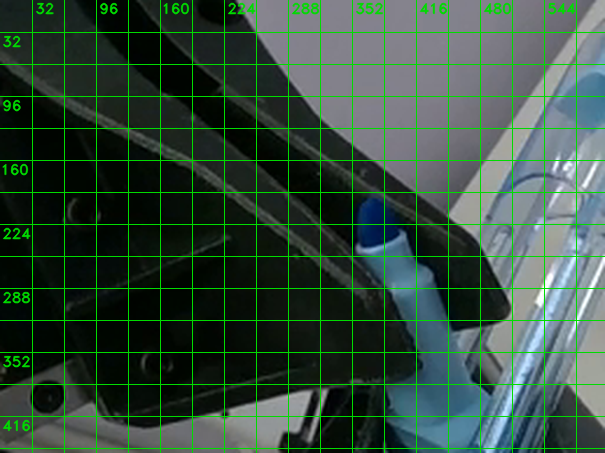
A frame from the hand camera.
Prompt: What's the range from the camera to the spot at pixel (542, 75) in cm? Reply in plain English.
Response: From the lens, the spot at pixel (542, 75) is about 78.7 cm away.

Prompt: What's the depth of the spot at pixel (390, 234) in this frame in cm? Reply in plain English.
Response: Seen from the camera, the spot at pixel (390, 234) lies at a depth of 12.2 cm.

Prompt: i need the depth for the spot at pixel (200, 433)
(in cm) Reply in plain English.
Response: The spot at pixel (200, 433) is at a depth of 87.8 cm.

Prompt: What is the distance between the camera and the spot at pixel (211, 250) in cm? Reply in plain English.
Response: Looking through the camera, the spot at pixel (211, 250) is about 13.4 cm away.

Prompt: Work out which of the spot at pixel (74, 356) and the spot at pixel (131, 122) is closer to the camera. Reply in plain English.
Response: Comparing the spot at pixel (74, 356) and the spot at pixel (131, 122), the smaller distance from the camera belongs to the spot at pixel (131, 122).

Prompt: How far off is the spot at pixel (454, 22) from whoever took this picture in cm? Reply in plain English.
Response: The camera's distance to the spot at pixel (454, 22) comes out to 75.0 cm.

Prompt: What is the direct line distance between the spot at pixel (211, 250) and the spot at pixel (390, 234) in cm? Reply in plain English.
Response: The spot at pixel (211, 250) and the spot at pixel (390, 234) sit about 2.7 cm from each other.

